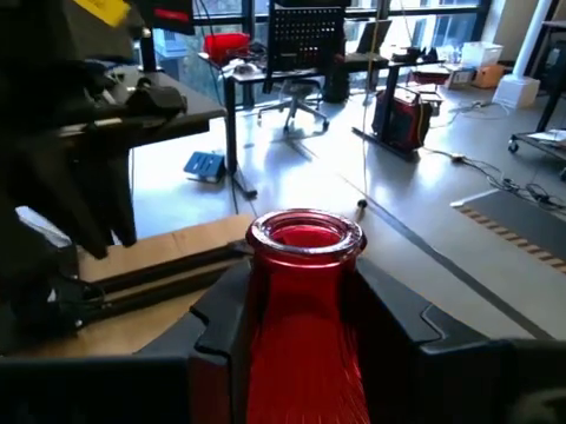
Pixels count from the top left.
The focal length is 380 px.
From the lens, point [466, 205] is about 8 feet away.
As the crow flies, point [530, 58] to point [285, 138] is 9 feet.
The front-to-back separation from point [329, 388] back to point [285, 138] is 11 feet.
